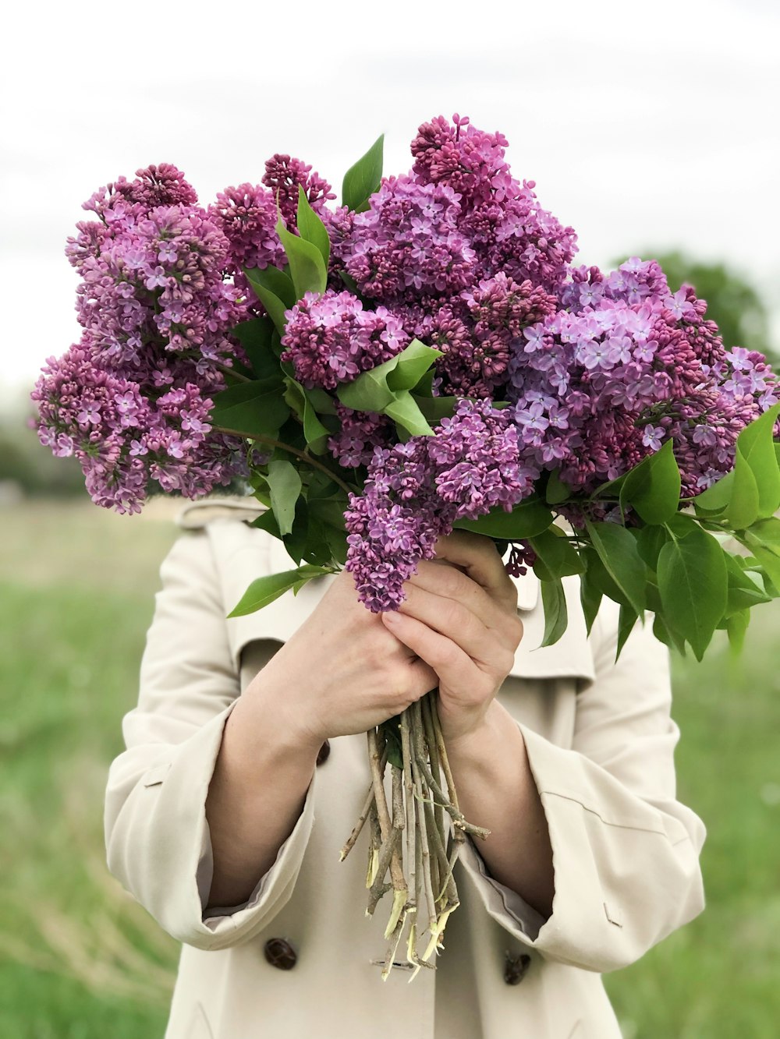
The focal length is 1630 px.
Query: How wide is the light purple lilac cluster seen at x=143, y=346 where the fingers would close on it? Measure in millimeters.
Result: Something like 119mm.
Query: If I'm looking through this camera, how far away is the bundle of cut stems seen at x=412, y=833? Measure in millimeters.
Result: Roughly 1147mm from the viewpoint.
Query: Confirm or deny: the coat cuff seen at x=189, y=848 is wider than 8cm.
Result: Yes.
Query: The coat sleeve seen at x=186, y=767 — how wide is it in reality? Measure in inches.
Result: 6.4in
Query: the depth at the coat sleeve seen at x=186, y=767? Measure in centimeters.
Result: The depth is 124.4cm.
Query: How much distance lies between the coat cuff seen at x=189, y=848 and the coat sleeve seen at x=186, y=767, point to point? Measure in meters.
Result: Roughly 0.061m in a straight line.
